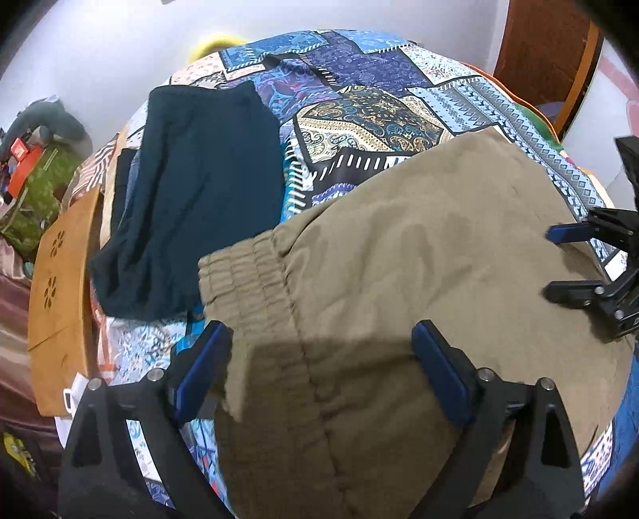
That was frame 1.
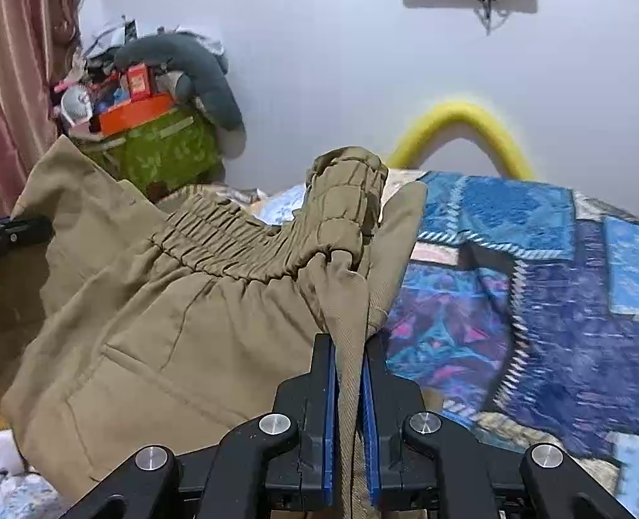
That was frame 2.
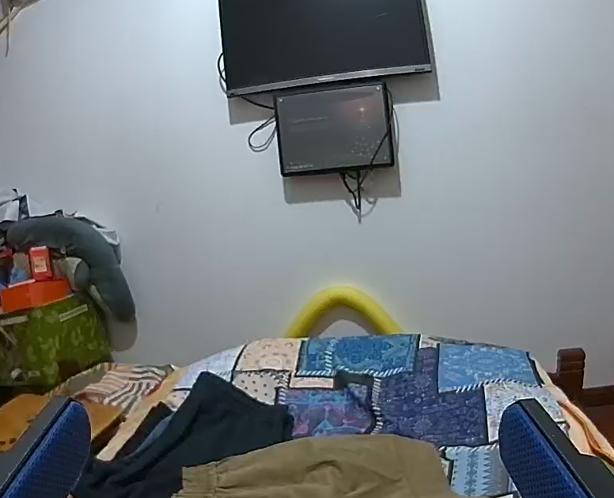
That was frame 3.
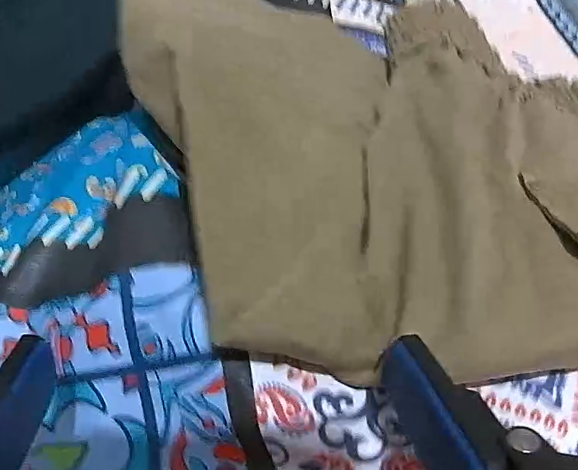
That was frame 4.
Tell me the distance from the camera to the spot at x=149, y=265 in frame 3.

194 centimetres

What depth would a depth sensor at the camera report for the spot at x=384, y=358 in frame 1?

10 centimetres

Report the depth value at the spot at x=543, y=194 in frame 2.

55 centimetres

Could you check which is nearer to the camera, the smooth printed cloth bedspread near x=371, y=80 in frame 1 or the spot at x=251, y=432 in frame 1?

The spot at x=251, y=432 in frame 1

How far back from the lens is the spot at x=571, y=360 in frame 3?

102 centimetres

